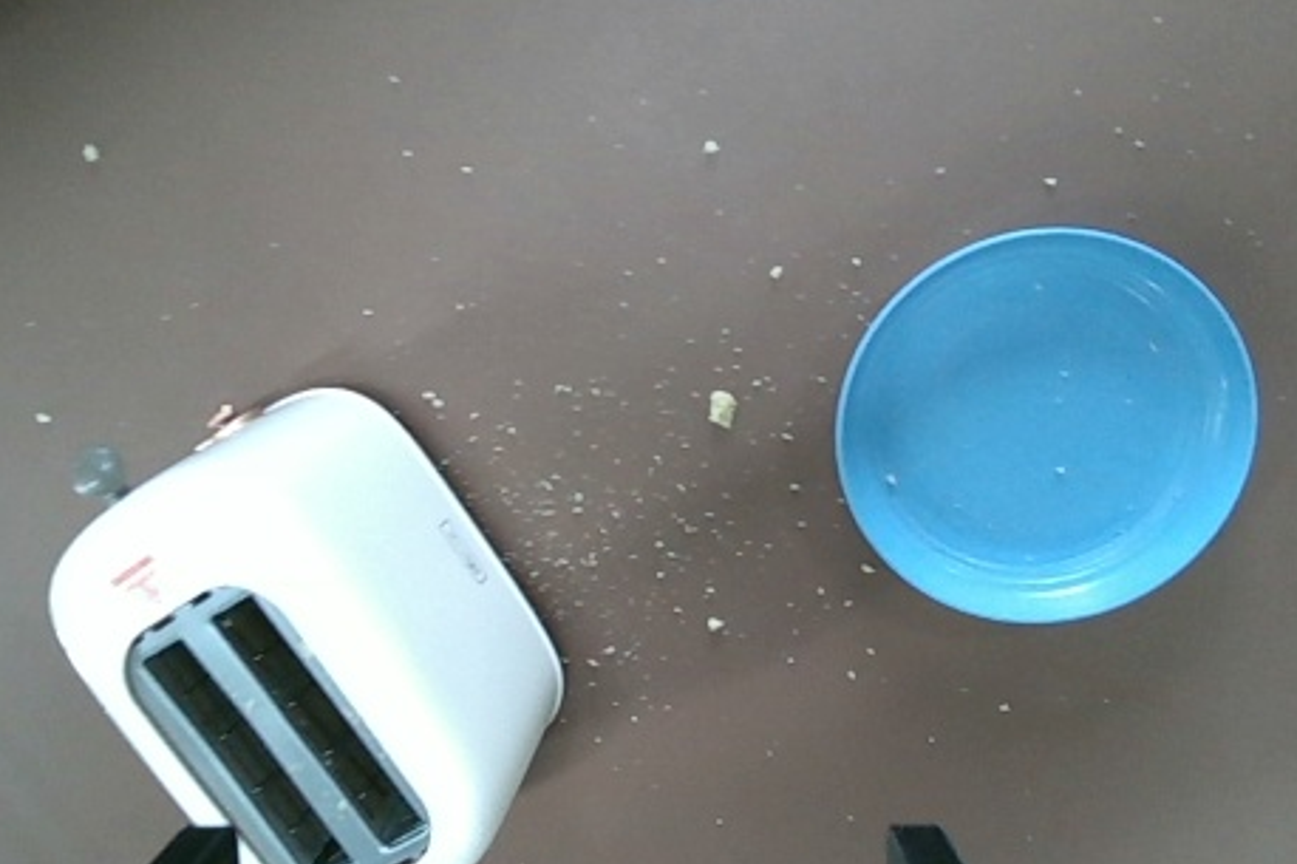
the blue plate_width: 19.8 centimetres.
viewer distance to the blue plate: 54.5 centimetres.
